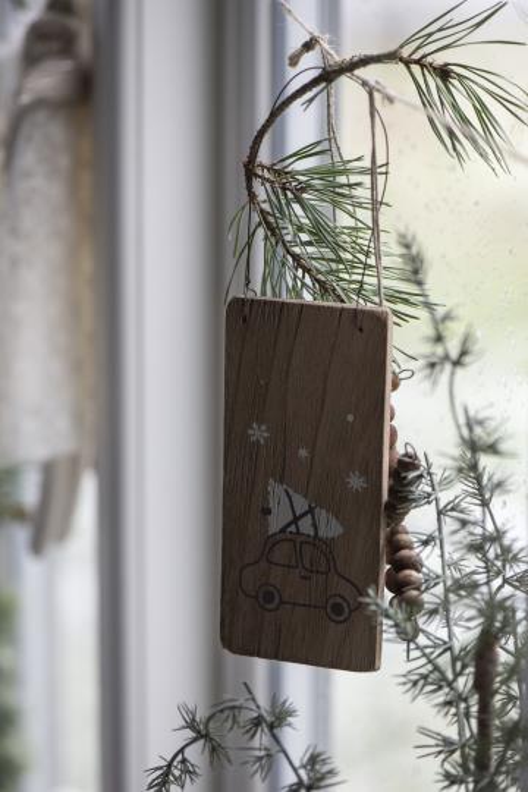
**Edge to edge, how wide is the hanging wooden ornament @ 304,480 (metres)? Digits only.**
0.066

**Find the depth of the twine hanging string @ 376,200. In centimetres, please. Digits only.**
64.1

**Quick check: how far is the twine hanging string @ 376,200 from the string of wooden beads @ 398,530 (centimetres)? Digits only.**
13.5

